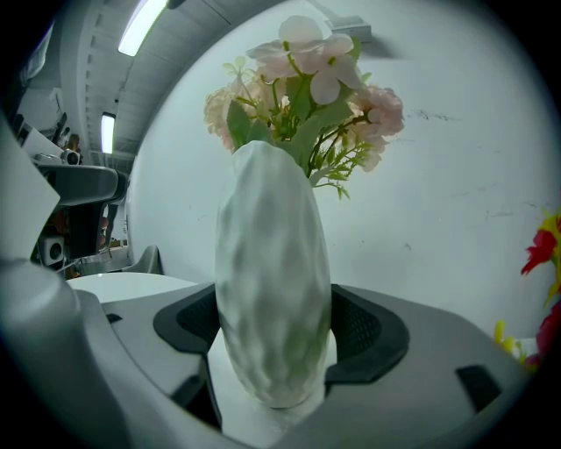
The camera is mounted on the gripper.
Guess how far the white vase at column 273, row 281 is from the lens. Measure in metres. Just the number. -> 0.052
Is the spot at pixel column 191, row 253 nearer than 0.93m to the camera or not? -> yes
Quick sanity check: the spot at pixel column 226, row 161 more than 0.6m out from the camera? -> no
